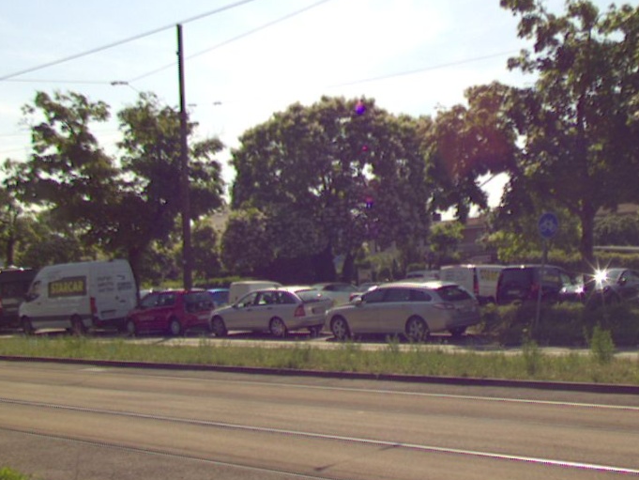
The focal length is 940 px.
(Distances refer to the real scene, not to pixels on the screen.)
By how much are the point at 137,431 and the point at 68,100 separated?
2997 cm

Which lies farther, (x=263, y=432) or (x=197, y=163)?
(x=197, y=163)

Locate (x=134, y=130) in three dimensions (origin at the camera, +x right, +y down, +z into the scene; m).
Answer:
(-7.36, -4.25, 38.32)

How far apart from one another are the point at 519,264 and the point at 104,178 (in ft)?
102

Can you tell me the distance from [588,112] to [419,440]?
16.6 metres

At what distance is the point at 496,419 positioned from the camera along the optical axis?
33.0 feet

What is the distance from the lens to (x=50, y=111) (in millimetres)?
38767

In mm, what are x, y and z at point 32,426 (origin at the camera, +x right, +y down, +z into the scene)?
(-3455, 2199, 11394)

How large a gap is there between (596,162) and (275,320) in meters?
10.1

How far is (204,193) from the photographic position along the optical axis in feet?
120

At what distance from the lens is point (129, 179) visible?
37503 millimetres

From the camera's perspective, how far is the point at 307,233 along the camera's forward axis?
5852cm

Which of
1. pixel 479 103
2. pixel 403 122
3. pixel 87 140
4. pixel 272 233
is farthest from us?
pixel 403 122

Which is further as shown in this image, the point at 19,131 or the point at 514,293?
the point at 19,131

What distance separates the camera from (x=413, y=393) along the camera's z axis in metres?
12.7

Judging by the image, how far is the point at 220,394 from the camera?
13.8 metres

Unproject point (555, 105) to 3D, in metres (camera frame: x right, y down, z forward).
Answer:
(6.38, -3.49, 25.13)

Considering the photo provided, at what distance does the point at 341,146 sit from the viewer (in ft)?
199

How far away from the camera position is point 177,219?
130ft

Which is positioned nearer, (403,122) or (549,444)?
(549,444)

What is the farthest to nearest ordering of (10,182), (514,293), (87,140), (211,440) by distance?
(87,140) → (10,182) → (514,293) → (211,440)

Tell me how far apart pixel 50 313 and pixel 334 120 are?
30832 mm

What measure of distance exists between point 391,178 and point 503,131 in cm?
3487
